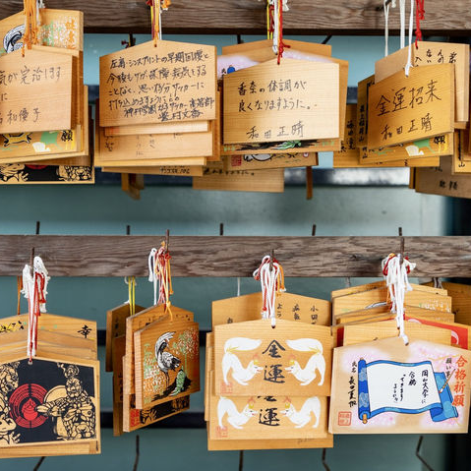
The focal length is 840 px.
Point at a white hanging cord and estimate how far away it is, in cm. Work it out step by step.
Position in the image: (34, 300)
Opposite edges: (30, 362), (36, 257)
Span in pixels = √((36 - 30)² + (362 - 257)²) = 105 px
Real span ≈ 10.4 cm
Distance from the camera = focal length × real span / span in pixels = 840 × 10.4 / 105 = 83.2 cm
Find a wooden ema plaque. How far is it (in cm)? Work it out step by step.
Position in the image: (400, 387)
Opposite edges: (331, 390), (470, 385)
Span in pixels = √((470 - 331)² + (390 - 385)²) = 139 px
Real span ≈ 13.8 cm
Distance from the camera = focal length × real span / span in pixels = 840 × 13.8 / 139 = 83.4 cm
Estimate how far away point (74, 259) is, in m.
0.88
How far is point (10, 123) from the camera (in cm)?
78.0
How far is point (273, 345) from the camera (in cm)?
83.1
